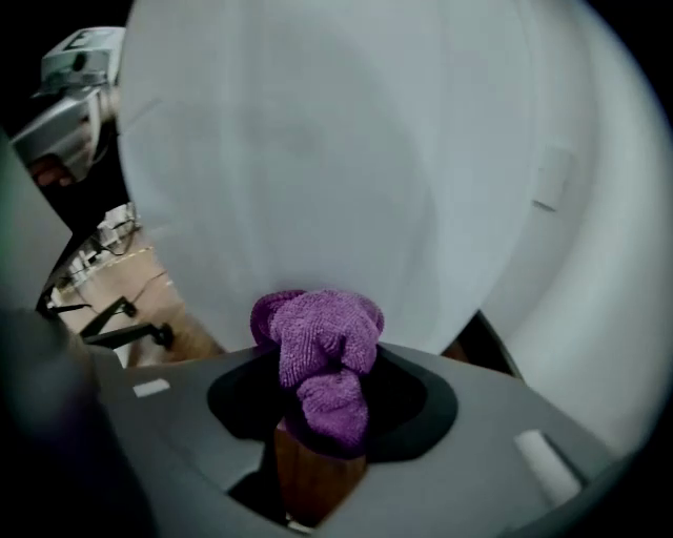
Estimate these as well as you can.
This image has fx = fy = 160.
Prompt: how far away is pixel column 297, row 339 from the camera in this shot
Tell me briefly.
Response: Pixel column 297, row 339 sits 0.071 m from the camera.

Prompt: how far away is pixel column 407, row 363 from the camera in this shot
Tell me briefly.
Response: Pixel column 407, row 363 sits 0.069 m from the camera.

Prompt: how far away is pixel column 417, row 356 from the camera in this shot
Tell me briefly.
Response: Pixel column 417, row 356 sits 0.074 m from the camera.

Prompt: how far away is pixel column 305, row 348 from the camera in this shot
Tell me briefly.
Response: Pixel column 305, row 348 sits 0.068 m from the camera.

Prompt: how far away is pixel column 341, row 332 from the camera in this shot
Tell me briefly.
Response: Pixel column 341, row 332 sits 0.073 m from the camera.

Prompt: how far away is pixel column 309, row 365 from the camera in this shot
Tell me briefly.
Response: Pixel column 309, row 365 sits 0.067 m from the camera.

